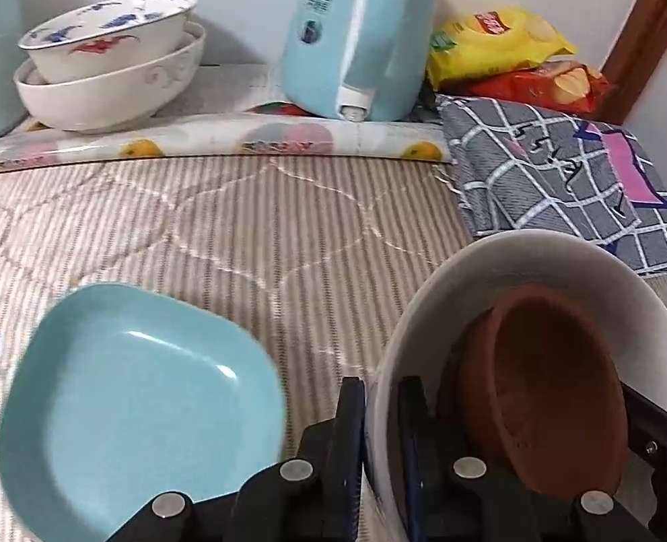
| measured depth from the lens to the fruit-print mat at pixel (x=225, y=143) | 32 centimetres |
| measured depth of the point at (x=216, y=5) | 39 centimetres |
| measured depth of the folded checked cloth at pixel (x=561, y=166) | 33 centimetres |
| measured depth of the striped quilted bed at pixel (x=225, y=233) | 29 centimetres |
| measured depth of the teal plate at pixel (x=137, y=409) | 19 centimetres |
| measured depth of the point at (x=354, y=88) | 33 centimetres |
